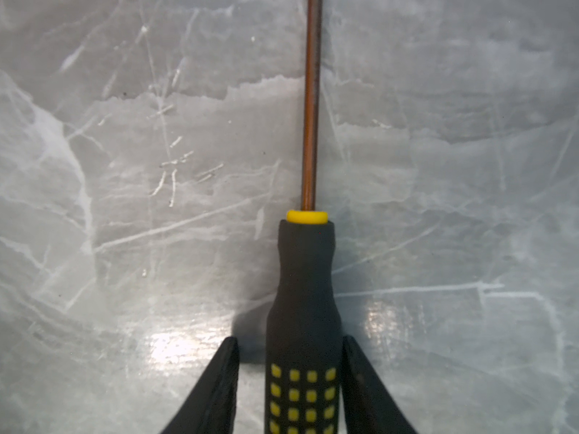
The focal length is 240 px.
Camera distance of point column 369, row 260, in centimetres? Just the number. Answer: 9.1
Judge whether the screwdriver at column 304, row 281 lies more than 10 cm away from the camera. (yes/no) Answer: No
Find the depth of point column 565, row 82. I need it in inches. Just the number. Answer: 3.1
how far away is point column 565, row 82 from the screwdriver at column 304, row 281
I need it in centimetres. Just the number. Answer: 10.8
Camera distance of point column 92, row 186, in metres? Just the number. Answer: 0.093
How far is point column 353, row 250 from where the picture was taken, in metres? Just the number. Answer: 0.091
